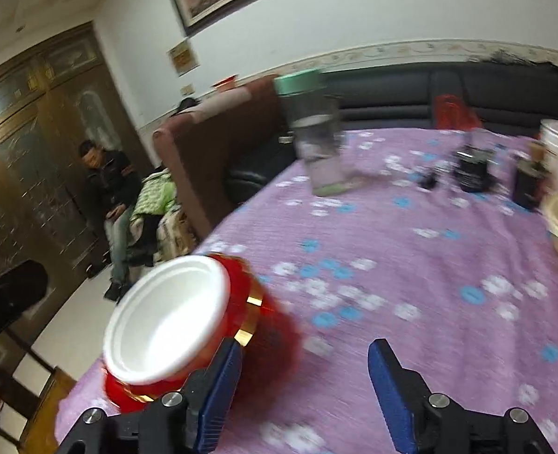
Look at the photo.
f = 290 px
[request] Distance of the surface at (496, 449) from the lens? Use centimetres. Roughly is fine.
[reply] 4 centimeters
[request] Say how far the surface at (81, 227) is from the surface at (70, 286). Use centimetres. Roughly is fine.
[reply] 63 centimeters
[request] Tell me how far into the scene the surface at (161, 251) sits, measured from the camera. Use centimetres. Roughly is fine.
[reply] 187 centimeters
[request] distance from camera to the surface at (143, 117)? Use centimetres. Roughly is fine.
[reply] 291 centimeters
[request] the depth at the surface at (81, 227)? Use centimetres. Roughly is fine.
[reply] 253 centimeters
